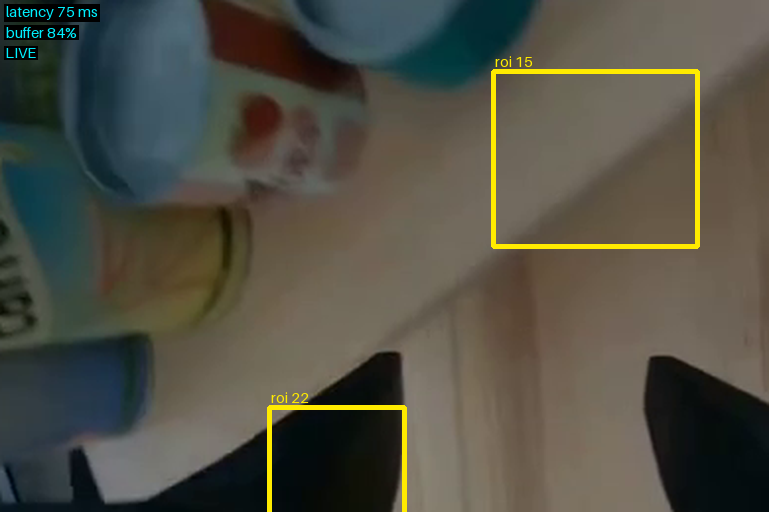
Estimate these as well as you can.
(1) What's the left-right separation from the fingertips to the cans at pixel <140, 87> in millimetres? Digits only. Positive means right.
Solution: -100
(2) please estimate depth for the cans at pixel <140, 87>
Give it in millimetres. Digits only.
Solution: 169
